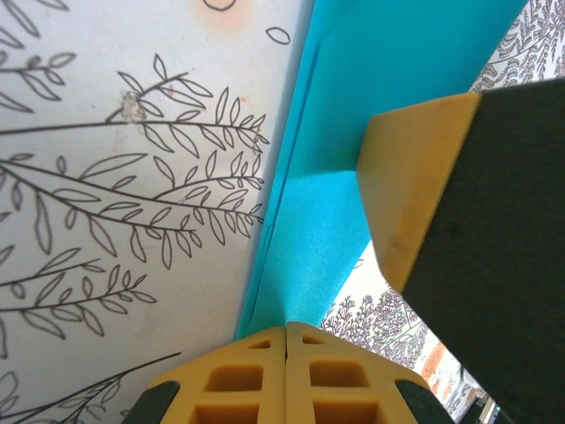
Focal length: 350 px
Q: How far back from the lens is the point at (192, 353), in mm? Digits only.
A: 75
Q: How far back from the lens is the paper located at (353, 116), in mm? Digits only.
A: 82
Q: How far back from the lens is the point at (161, 231), in mm? Digits only.
A: 62
Q: How far back from the lens is the point at (462, 389), in mm? Digits only.
A: 290
